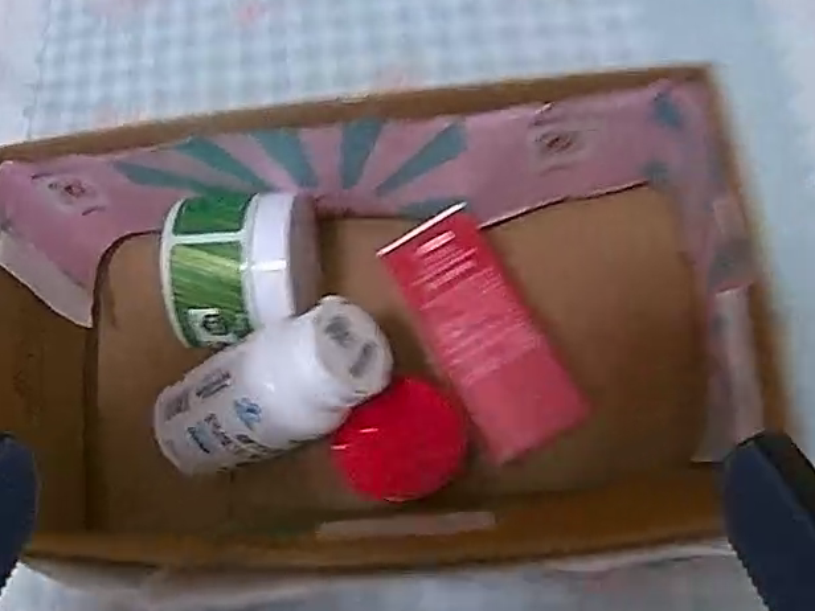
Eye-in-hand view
<question>When the cardboard box located at (605, 269) is dragged toward the photo's centre, which side of it leads, left or right?</question>
<answer>left</answer>
<question>Splitting the photo down the middle, which half would be wrong to throw away if the white bottle located at (281, 389) is needed, left or right?</question>
<answer>left</answer>
<question>If the camera pans right, does the cardboard box located at (605, 269) leave the frame later or earlier than whatever is at the centre right now?</question>
<answer>later</answer>
<question>Scanning the image left to right, which of the white bottle located at (281, 389) or the red packet located at (472, 318) would the arm reach last?</question>
<answer>the red packet</answer>
